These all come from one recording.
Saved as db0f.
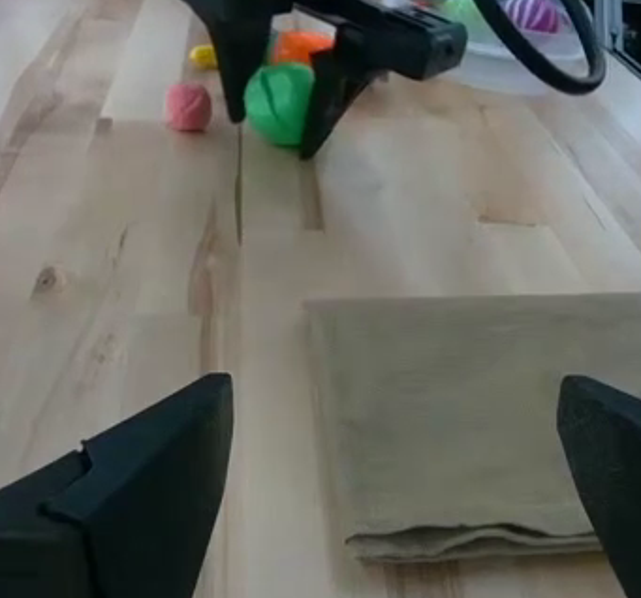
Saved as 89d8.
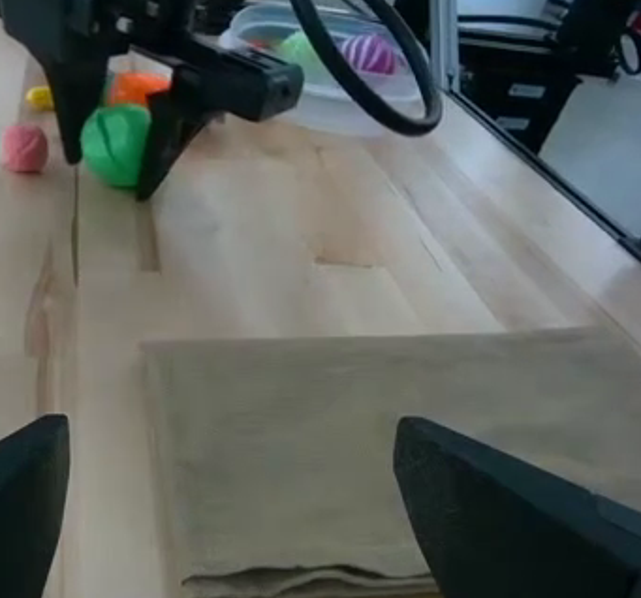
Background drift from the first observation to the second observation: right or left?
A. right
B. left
B
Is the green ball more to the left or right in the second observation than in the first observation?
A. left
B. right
A
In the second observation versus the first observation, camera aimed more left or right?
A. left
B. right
B
